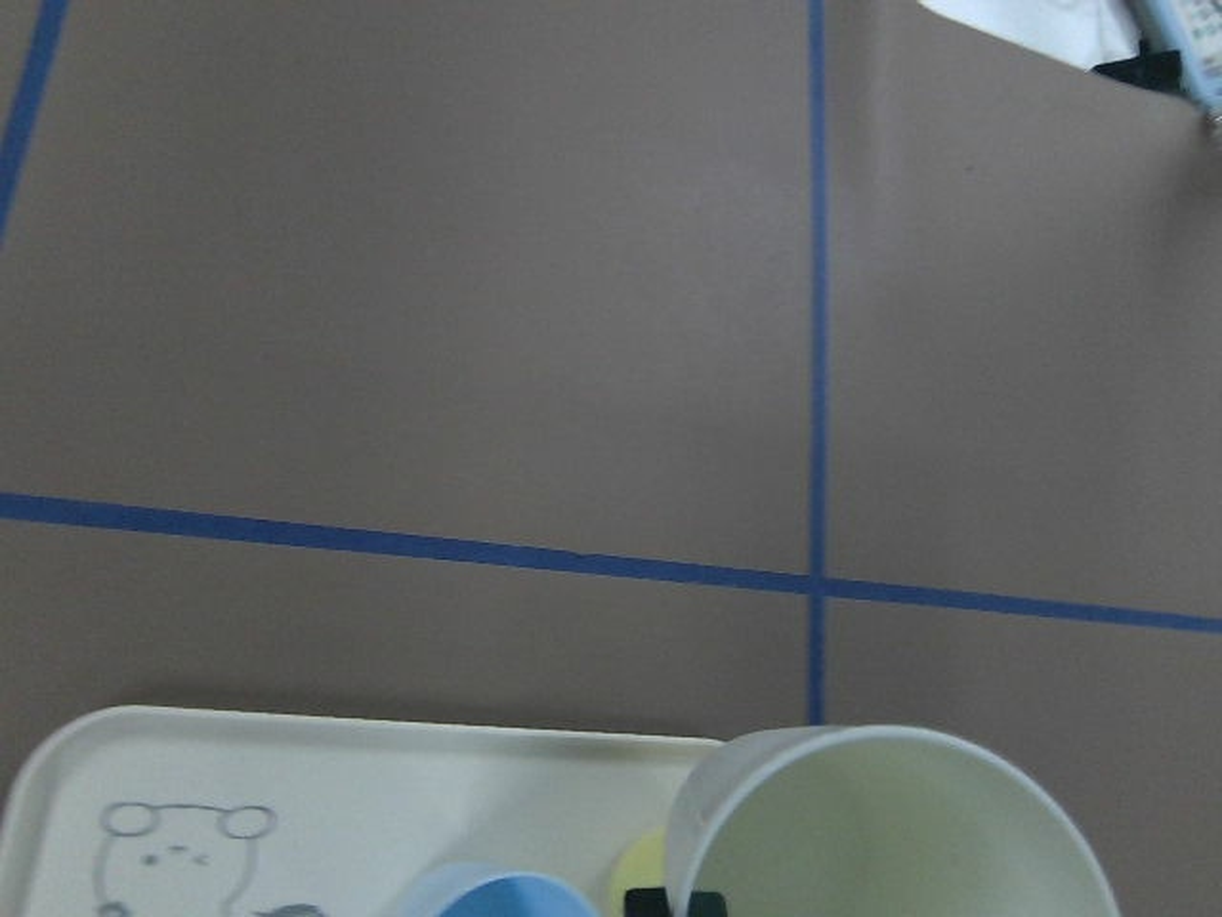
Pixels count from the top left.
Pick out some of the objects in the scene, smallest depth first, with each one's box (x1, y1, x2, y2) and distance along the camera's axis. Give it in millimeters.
- white tray: [0, 707, 718, 917]; 332 mm
- yellow cup: [603, 827, 664, 917]; 391 mm

